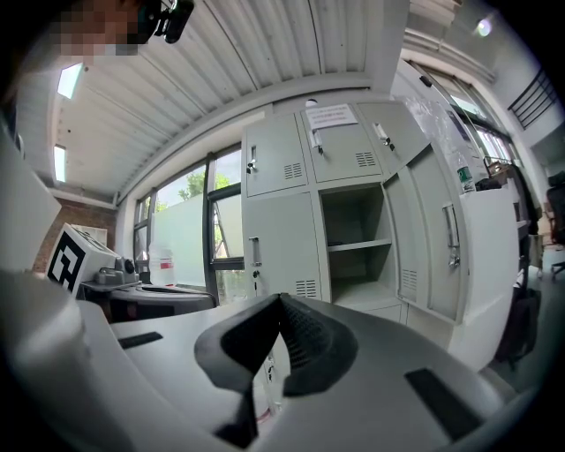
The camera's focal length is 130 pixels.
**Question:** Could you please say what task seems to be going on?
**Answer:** The gripper is facing a grey cabinet with one compartment open, perhaps to put something in or take something out, though the exact task isn't clear.

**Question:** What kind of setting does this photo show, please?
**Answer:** It shows an indoor room, such as an office or workspace, with large windows and a corrugated ceiling.

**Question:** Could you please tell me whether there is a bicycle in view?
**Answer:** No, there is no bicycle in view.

**Question:** is the spot at (162,271) nearer to camera compared to the spot at (318,154)
Reply YES or NO.
**Answer:** NO.

